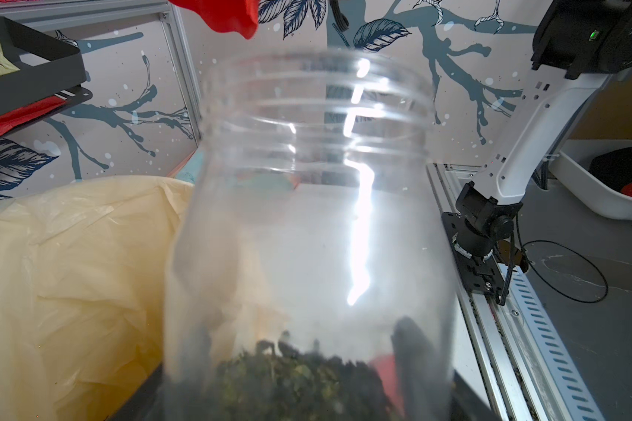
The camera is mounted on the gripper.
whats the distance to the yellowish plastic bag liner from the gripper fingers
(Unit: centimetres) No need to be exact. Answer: 27
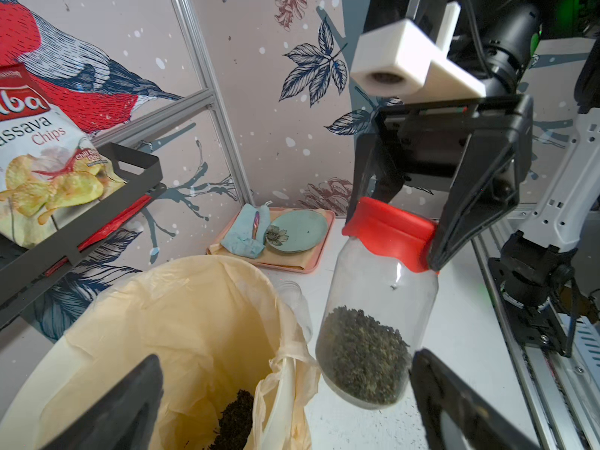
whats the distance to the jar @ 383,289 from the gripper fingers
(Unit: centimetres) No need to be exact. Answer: 10
